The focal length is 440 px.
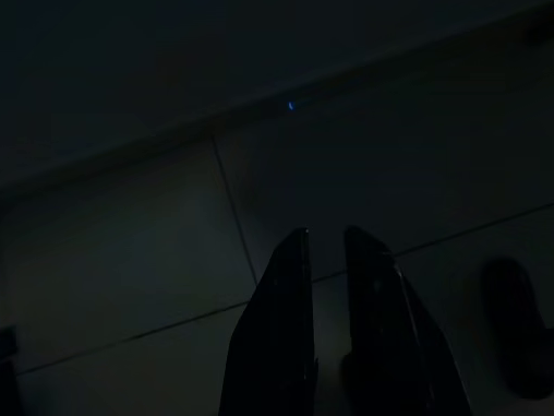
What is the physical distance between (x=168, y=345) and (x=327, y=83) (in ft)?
1.482

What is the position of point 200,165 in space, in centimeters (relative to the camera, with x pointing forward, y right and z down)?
(67.2, -11.7, -6.5)

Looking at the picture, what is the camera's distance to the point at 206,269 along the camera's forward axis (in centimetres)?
66.6

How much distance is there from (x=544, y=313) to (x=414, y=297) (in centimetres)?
64.9

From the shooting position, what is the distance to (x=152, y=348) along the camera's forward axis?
66.8 centimetres

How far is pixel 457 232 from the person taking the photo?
61.9 cm

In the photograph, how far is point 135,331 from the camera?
2.212 ft

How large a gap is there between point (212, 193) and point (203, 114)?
124 millimetres

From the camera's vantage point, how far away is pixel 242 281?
0.657 m

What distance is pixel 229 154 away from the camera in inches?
26.14

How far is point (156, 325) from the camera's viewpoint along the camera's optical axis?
0.670 meters

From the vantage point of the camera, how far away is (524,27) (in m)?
0.621

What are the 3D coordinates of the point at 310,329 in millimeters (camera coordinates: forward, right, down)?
(75, 6, 21)

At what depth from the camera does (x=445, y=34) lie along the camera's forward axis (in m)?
0.579

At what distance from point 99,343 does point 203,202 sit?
267 millimetres

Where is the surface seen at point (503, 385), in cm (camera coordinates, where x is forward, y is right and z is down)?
(60.6, 31.9, 25.1)

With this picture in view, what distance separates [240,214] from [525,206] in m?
0.416
